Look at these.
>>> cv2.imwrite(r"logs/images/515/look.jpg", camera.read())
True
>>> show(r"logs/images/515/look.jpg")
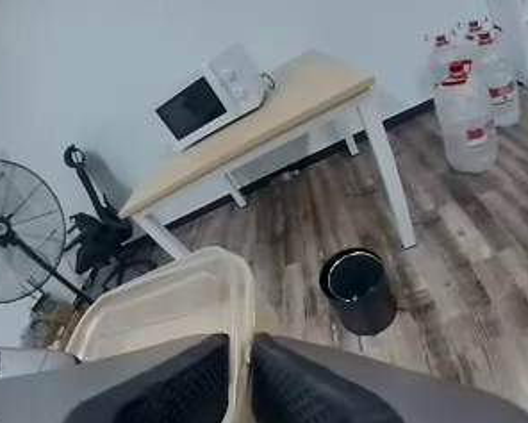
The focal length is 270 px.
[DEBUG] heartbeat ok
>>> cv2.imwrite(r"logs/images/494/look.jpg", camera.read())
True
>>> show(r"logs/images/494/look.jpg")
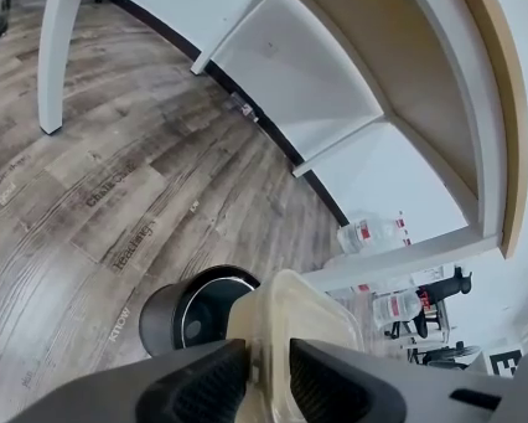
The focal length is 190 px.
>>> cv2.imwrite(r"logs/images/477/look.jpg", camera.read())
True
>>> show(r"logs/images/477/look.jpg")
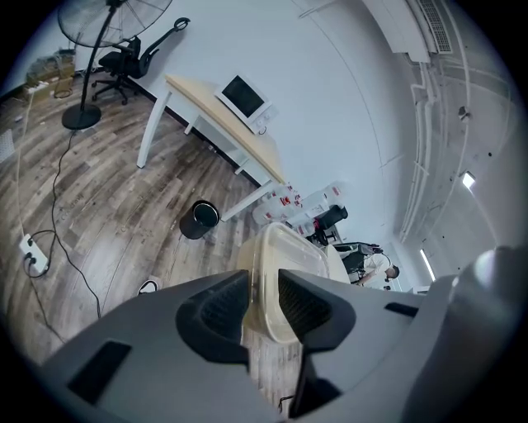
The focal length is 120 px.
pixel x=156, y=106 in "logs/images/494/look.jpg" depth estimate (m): 0.76
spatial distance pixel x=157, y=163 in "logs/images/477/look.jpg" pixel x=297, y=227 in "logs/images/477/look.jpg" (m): 2.46
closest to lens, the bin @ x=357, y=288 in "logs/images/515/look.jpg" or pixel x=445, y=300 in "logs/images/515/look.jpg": pixel x=445, y=300 in "logs/images/515/look.jpg"
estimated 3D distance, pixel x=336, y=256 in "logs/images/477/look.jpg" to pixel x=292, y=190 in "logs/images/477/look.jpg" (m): 1.31
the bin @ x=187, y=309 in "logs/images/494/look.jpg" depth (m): 0.27
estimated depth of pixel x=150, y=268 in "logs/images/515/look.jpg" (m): 2.24
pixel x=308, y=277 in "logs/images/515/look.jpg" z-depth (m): 1.39
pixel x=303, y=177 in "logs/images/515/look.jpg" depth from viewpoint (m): 2.12
